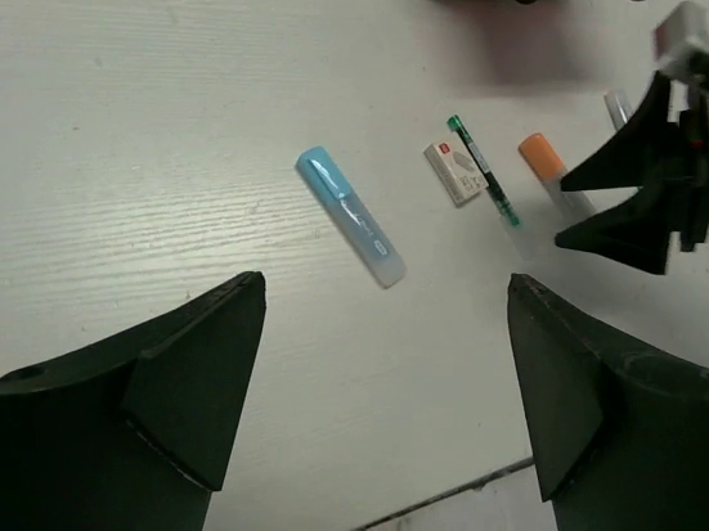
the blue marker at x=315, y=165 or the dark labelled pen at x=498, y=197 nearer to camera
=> the blue marker
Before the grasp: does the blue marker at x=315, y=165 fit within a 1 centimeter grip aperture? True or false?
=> false
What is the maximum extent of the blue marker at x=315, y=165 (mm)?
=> 117 millimeters
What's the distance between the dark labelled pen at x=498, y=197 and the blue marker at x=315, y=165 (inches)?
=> 6.6 inches
